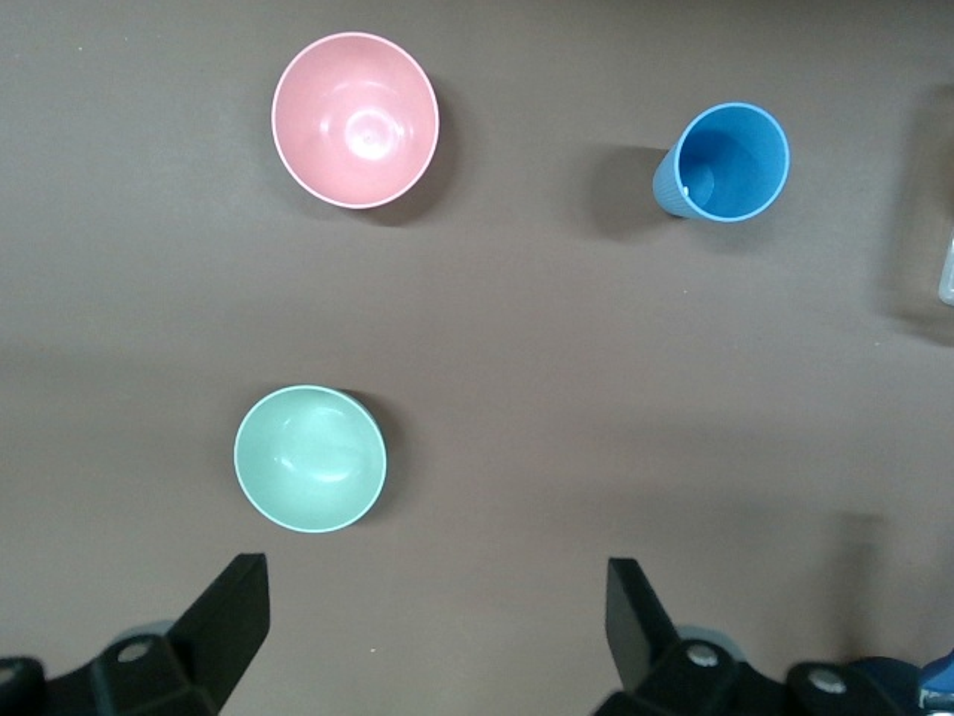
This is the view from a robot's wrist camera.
the blue bowl at (309, 446), width
Roughly is fine. Use a full sentence. The blue bowl at (309, 446) has a width of 0.13 meters.
the pink bowl at (355, 123), width
Roughly is fine. Use a full sentence. The pink bowl at (355, 123) has a width of 0.14 meters.
Camera distance of the blue cup at (723, 172)? Roughly is fine. Use a full sentence. In this image, the depth of the blue cup at (723, 172) is roughly 0.49 meters.
What is the distance between the camera and the blue bowl at (309, 446)? Roughly is fine. Use a full sentence. The scene depth at the blue bowl at (309, 446) is 0.55 meters.
